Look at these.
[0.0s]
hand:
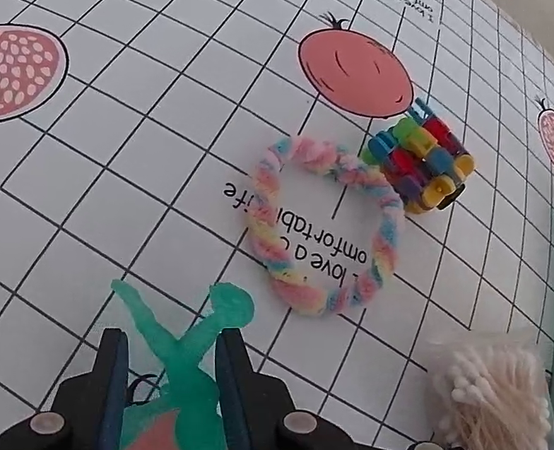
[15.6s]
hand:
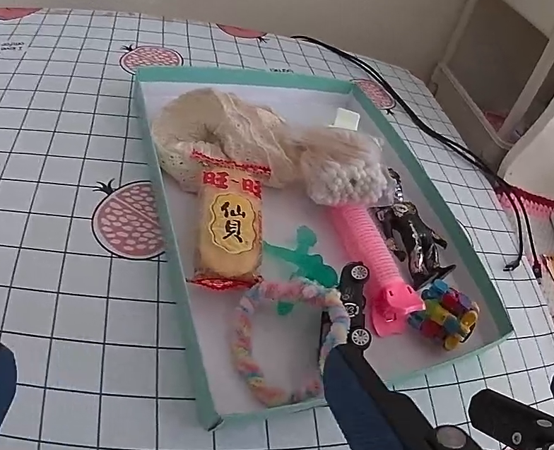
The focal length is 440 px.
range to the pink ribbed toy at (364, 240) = 0.298 m.
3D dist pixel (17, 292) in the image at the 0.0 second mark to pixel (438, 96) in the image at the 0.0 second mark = 0.255 m.
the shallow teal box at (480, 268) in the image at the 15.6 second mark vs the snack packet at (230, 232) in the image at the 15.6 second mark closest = The snack packet.
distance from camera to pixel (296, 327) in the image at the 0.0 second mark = 0.162 m.
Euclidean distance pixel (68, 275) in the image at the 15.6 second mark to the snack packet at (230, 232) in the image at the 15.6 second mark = 0.098 m.
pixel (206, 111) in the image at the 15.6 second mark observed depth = 0.304 m.
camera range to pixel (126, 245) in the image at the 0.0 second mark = 0.147 m.
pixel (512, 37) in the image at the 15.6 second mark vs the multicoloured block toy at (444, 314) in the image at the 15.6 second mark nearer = The multicoloured block toy at (444, 314) in the image at the 15.6 second mark.
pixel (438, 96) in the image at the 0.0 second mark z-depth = 0.255 m.
